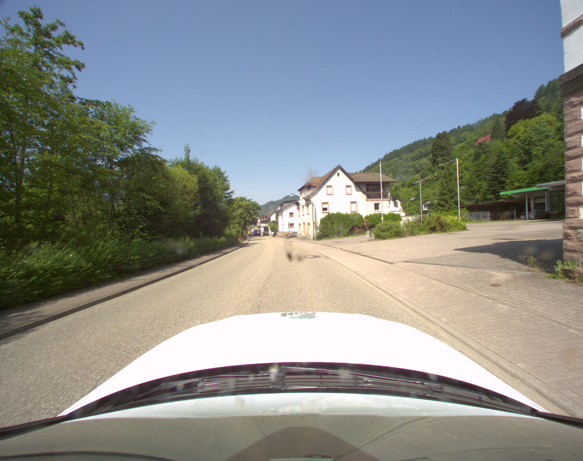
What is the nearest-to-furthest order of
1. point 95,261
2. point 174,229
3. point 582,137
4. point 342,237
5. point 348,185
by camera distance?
1. point 582,137
2. point 95,261
3. point 174,229
4. point 342,237
5. point 348,185

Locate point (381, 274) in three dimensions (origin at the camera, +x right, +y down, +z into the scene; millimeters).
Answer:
(2745, 1417, 6958)

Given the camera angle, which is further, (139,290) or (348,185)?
(348,185)

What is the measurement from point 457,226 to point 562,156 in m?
19.4

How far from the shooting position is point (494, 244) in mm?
9690

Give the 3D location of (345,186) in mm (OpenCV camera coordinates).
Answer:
(8280, -6940, 36260)

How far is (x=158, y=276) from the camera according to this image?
8179 mm

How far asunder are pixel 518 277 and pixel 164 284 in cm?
956

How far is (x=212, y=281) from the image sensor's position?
23.9ft

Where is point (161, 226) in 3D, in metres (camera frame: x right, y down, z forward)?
(-9.27, -0.17, 15.04)

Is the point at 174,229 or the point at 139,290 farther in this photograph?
the point at 174,229

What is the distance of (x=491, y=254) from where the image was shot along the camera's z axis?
747 cm

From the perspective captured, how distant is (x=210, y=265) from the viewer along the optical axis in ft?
37.0

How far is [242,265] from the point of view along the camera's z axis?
33.9 feet

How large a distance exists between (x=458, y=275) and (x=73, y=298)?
993cm

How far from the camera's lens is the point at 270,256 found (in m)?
13.6

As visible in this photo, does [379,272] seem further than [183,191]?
No

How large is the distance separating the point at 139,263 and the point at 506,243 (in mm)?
15811

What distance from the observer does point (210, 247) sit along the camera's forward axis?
18050 mm

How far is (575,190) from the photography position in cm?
420

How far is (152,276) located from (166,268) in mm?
2052

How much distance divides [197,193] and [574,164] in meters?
22.7

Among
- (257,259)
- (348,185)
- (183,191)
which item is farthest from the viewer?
(348,185)
